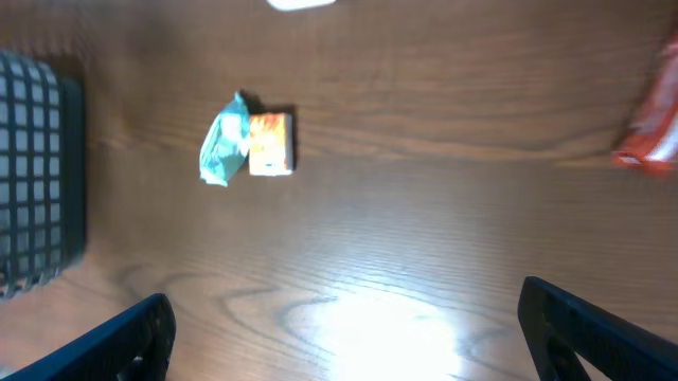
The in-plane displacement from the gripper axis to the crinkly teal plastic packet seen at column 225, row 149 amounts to 14.4 centimeters to the left and 6.5 centimeters down.
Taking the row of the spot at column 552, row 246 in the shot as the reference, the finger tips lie below it.
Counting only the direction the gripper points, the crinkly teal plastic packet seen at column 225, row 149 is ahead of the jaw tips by 34.6 centimeters.
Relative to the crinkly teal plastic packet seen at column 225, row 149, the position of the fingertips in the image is lower.
